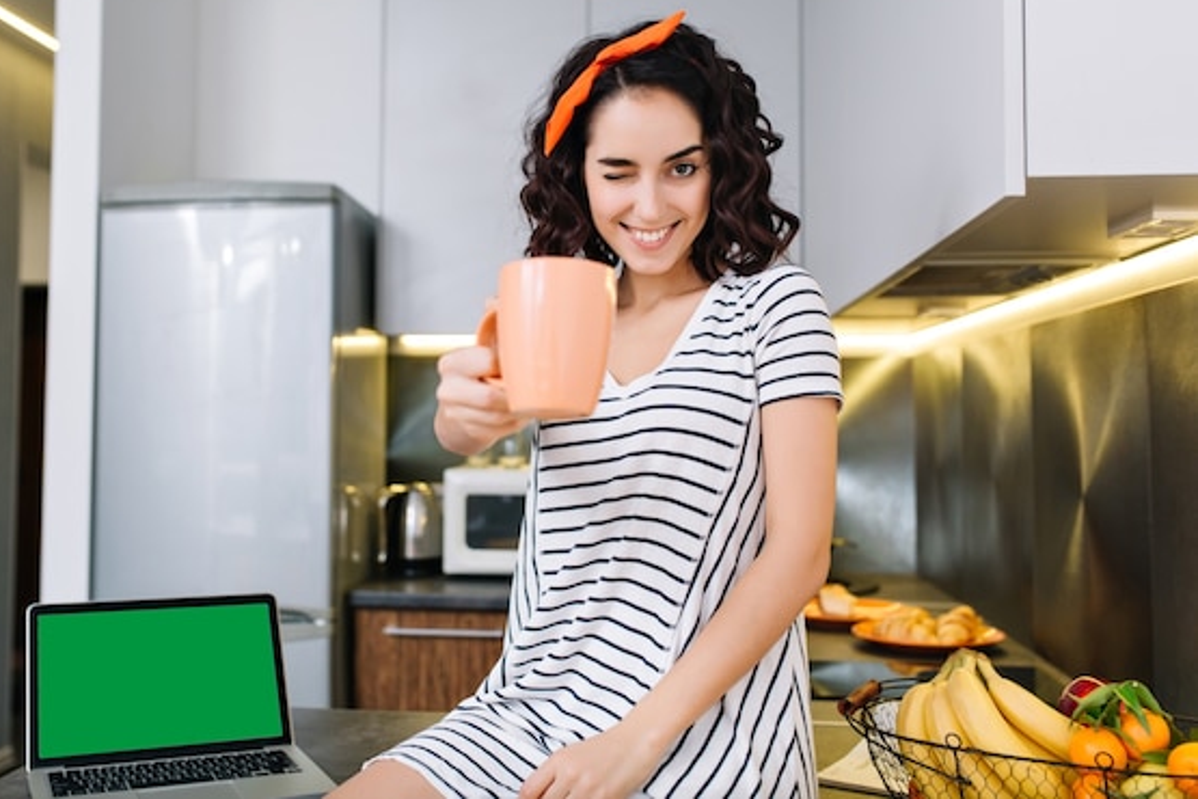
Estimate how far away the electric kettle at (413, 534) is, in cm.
309.8
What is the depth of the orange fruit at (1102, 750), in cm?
83.9
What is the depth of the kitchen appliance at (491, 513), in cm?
297.1
